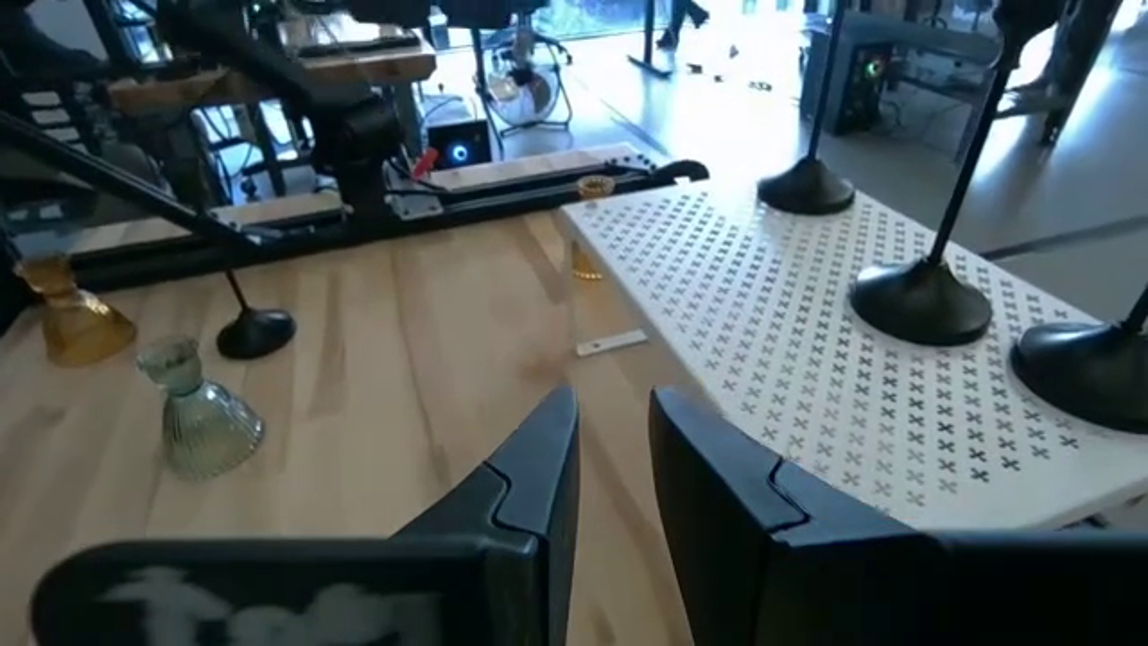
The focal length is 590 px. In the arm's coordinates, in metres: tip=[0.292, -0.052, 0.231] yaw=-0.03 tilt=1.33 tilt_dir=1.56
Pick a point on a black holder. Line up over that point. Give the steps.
Black holder: pixel (808, 191)
Spot straight below the gripper: below the image
Offset right in the image ≈ 0.150 m
Offset up in the image ≈ 0.312 m
Image right, in the arm's axes = (cos(yaw), sin(yaw)) = (cos(-0.03), sin(-0.03)) = (1.000, -0.030)
Image up, in the arm's axes = (-sin(yaw), cos(yaw)) = (0.030, 1.000)
Move = offset right × image right + offset up × image up = 0.150 × (1.000, -0.030) + 0.312 × (0.030, 1.000) = (0.159, 0.307) m
New position = tip + move = (0.292, -0.052) + (0.159, 0.307) = (0.451, 0.255) m
Length of the move = √(0.159² + 0.307²) = 0.346 m
Lined up before the move (within 0.02 m)? 0.346 ≥ 0.02, so no
